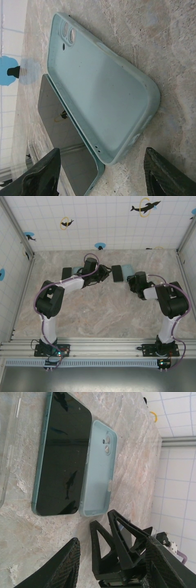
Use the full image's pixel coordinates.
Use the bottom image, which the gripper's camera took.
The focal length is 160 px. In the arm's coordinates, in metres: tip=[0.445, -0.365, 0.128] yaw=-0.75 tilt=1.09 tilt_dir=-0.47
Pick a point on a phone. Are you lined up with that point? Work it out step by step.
Phone: at (62, 457)
Where the gripper would land, going straight down: (4, 512)
Error right in the image ≈ 0.070 m
Error up in the image ≈ 0.049 m
Image right, in the arm's axes = (cos(yaw), sin(yaw)) = (cos(-0.75), sin(-0.75)) = (0.732, -0.682)
Image up, in the arm's axes = (-sin(yaw), cos(yaw)) = (0.682, 0.732)
Move = error right × image right + error up × image up = 0.070 × (0.732, -0.682) + 0.049 × (0.682, 0.732) = (0.085, -0.012) m
Goal = tip + move = (0.445, -0.365) + (0.085, -0.012) = (0.530, -0.377) m
Distance to move = √(0.085² + (-0.012)²) = 0.086 m
Lined up (within 0.02 m)? 0.086 ≥ 0.02, so no
